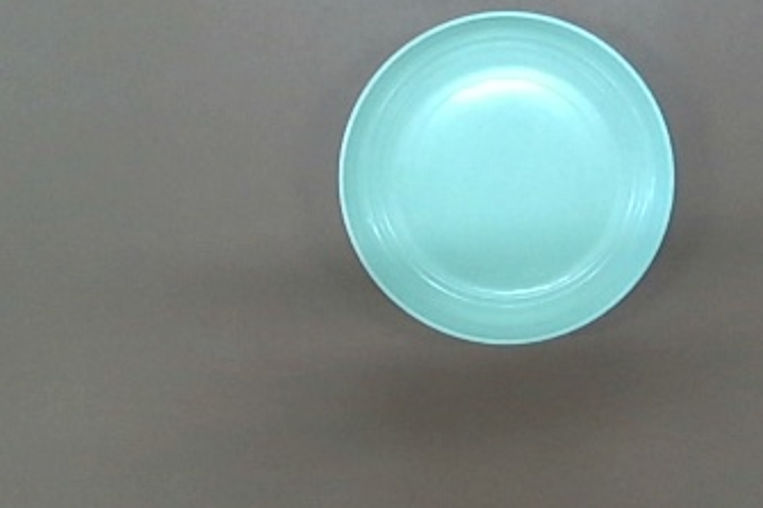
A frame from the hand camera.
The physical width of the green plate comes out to 7.8 inches.
